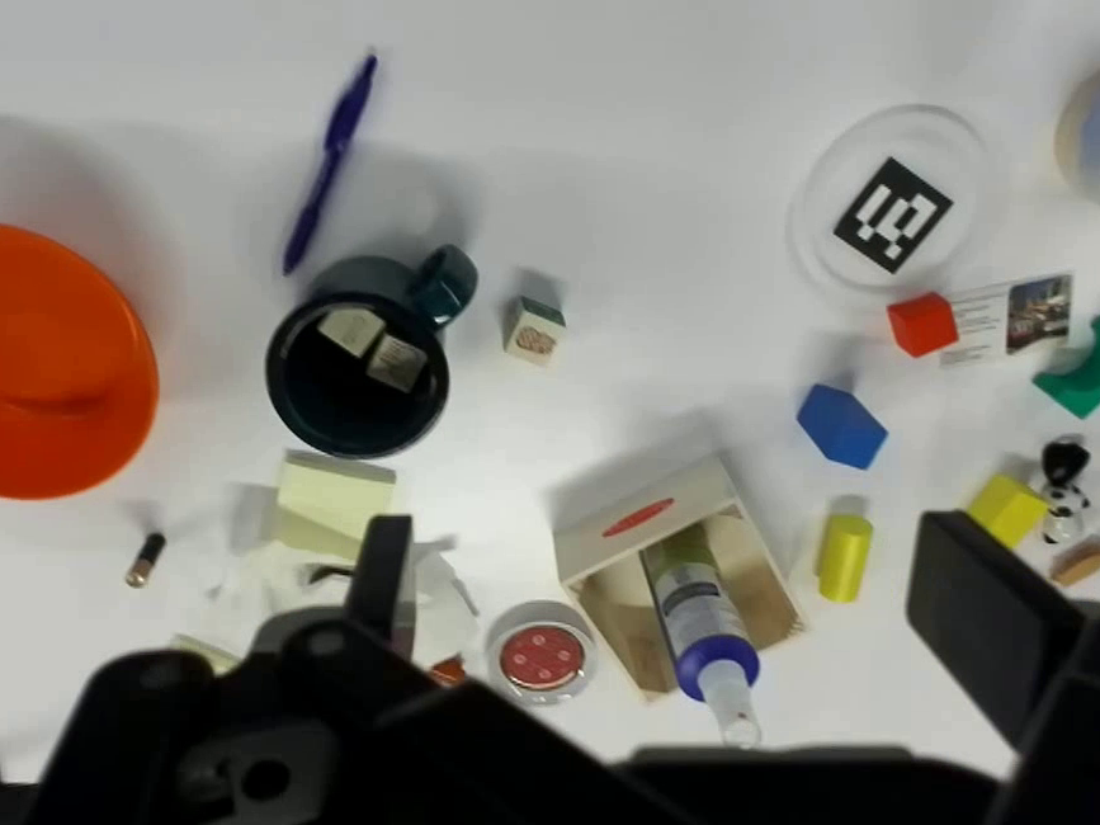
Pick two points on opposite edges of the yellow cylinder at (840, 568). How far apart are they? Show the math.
Actual size ≈ 6.9 cm
Opposite edges: (834, 602), (851, 514)
Size in the image = √((851 − 834)² + (602 − 514)²) = 90 px
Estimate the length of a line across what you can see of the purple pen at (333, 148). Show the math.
Actual size ≈ 14.2 cm
Opposite edges: (287, 274), (370, 52)
Size in the image = √((370 − 287)² + (274 − 52)²) = 237 px
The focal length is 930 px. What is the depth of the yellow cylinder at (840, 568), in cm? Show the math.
Depth = focal length × actual size ÷ size in the image = 930 × 6.9 ÷ 90 = 71.3 cm
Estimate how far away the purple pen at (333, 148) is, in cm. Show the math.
Depth = focal length × actual size ÷ size in the image = 930 × 14.2 ÷ 237 = 55.7 cm
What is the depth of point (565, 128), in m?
0.557
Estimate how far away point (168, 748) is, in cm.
9.4
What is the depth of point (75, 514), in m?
0.664
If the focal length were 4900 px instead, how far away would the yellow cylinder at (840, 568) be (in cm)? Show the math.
Depth = focal length × actual size ÷ size in the image = 4900 × 6.9 ÷ 90 = 375.7 cm
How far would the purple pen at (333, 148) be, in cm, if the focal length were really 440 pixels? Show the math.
Depth = focal length × actual size ÷ size in the image = 440 × 14.2 ÷ 237 = 26.4 cm
